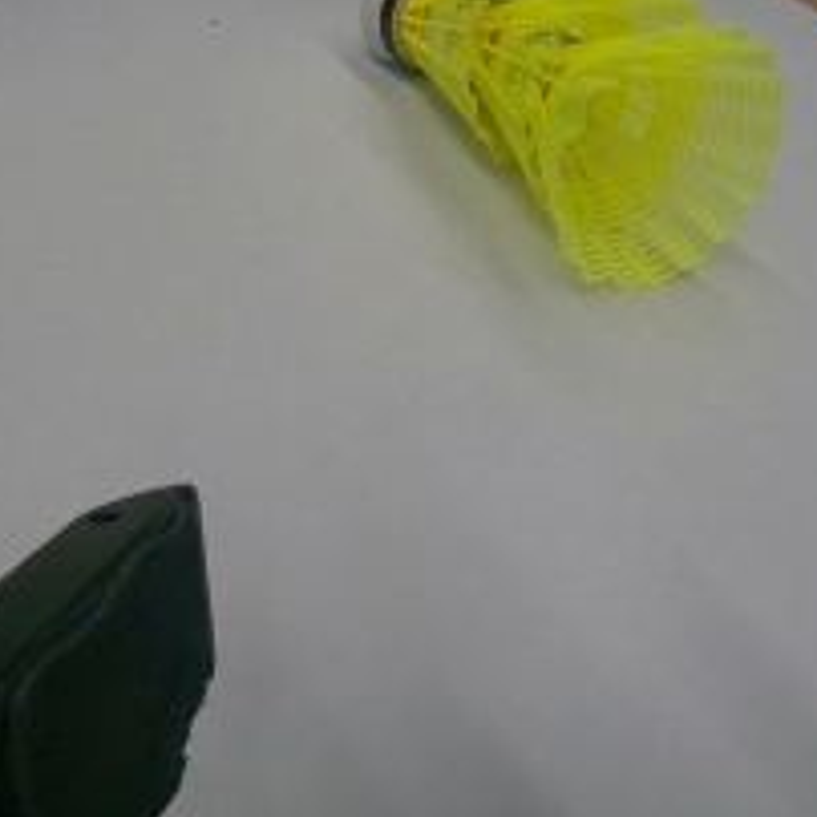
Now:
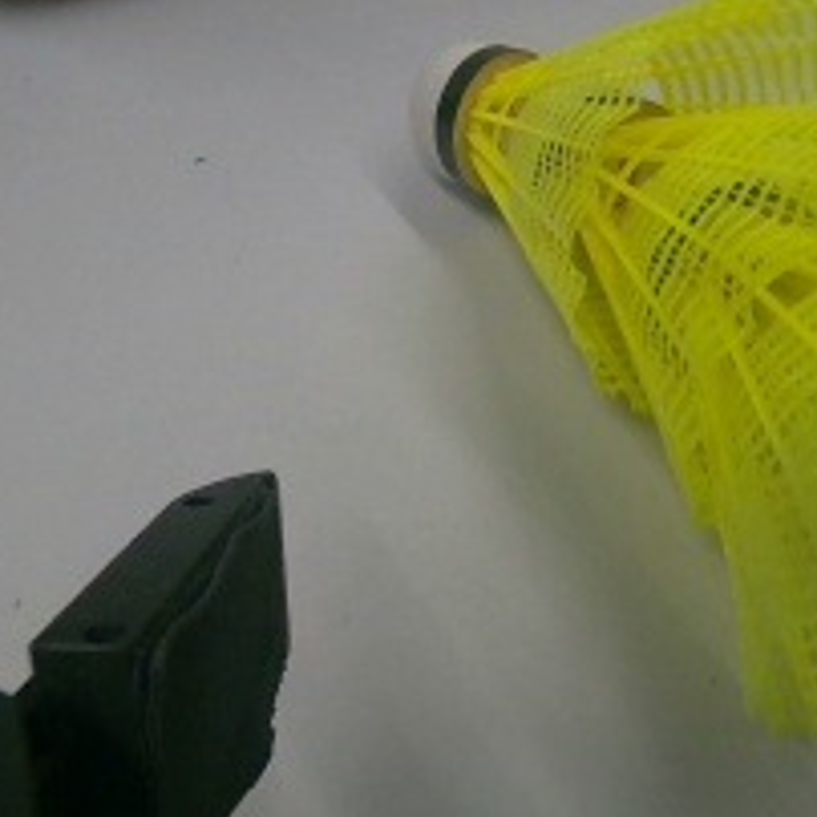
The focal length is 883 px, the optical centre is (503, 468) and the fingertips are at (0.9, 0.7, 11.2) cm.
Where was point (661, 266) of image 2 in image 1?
[511, 83]
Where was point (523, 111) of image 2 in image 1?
[431, 14]
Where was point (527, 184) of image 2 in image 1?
[441, 55]
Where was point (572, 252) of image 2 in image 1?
[468, 86]
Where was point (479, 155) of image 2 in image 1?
[409, 43]
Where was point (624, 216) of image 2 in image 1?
[490, 61]
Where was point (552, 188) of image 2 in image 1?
[453, 55]
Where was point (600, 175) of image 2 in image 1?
[476, 43]
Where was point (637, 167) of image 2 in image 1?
[492, 34]
